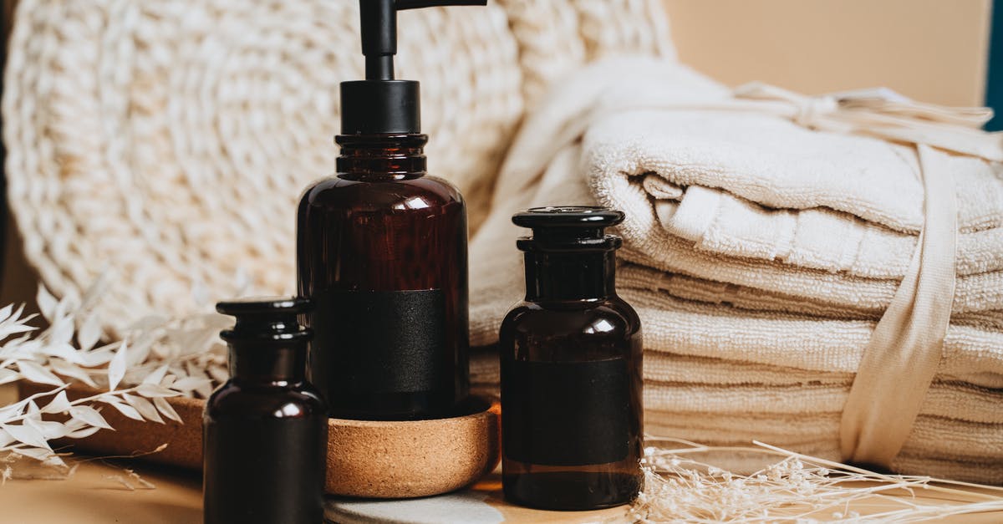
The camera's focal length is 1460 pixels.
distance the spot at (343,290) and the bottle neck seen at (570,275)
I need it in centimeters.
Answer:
Looks like 9.7 centimeters.
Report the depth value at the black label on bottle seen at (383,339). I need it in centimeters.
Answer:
Its depth is about 61.6 centimeters.
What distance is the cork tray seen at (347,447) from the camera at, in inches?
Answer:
Around 24.0 inches.
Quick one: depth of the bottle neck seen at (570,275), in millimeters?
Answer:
About 603 millimeters.
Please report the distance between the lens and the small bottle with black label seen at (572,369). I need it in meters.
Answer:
Estimated at 0.598 meters.
